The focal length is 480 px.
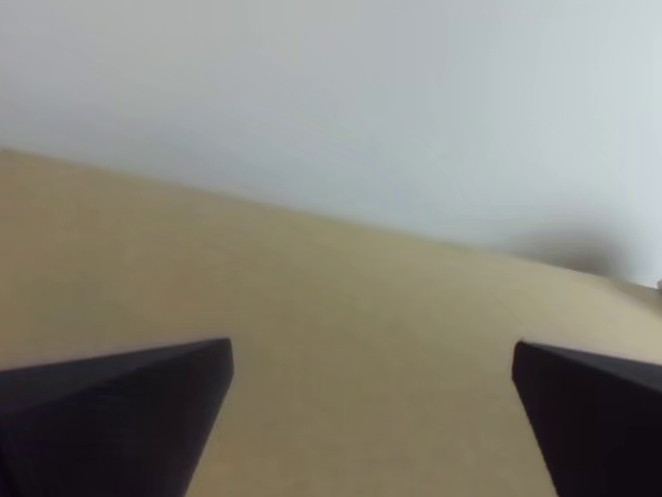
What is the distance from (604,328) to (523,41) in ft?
1.436

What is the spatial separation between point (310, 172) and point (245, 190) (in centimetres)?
9.7

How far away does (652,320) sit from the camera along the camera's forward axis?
0.585 metres

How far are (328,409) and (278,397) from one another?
3.2 centimetres

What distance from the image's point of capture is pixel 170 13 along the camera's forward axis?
22.01 inches

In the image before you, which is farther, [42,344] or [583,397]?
[42,344]

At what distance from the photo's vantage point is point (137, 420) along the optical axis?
0.230 ft

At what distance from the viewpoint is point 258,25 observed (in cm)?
58.5

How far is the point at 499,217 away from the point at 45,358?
706 mm

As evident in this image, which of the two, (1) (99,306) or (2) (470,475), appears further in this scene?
(1) (99,306)

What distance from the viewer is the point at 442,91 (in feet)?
2.175

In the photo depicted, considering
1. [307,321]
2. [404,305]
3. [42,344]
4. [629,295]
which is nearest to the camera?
[42,344]

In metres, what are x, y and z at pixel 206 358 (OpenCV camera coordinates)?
(-0.026, 0.022, 0.095)

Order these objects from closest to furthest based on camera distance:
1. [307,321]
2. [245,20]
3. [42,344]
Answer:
[42,344], [307,321], [245,20]

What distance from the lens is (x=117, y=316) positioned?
30.5cm

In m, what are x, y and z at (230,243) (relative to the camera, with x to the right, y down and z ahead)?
(-0.095, -0.004, 0.449)

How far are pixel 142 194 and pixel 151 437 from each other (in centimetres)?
45.8

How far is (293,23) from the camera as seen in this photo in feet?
1.939

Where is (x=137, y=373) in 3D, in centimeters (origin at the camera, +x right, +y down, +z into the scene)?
(-3.1, 2.0, 7.1)

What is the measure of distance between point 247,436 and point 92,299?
0.151 meters

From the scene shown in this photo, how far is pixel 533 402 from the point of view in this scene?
0.095 meters

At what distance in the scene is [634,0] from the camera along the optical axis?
621mm

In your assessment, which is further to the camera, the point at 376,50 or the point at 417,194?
the point at 417,194
